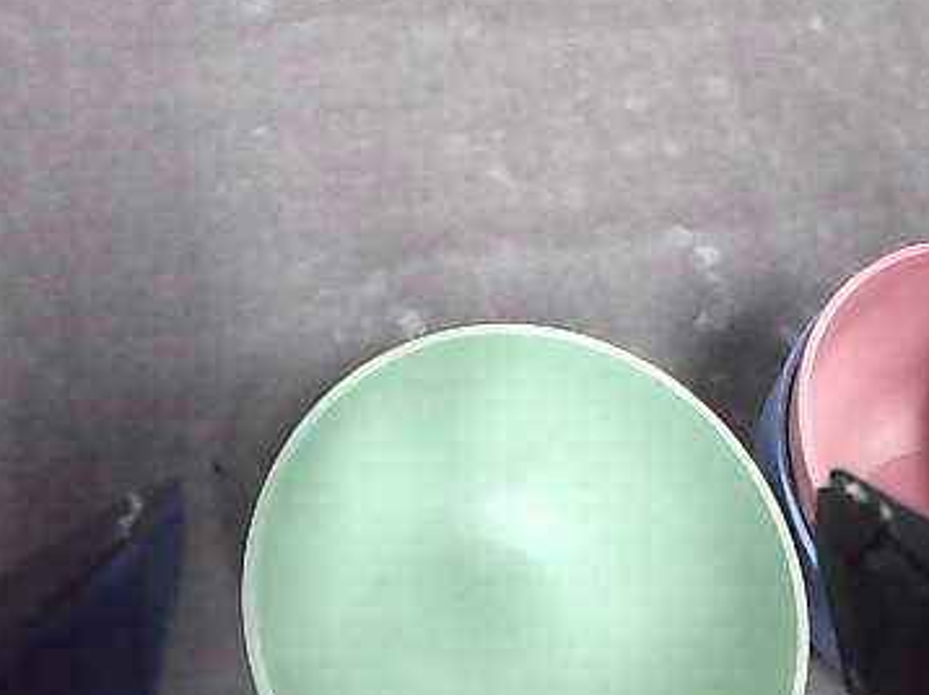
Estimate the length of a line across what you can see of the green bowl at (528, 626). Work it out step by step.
Actual size ≈ 14.5 cm
Opposite edges: (245, 612), (803, 612)
Size in the image = 803 - 245 = 558 px
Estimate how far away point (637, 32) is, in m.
0.522
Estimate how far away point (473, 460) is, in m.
0.374
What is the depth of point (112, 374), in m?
0.387
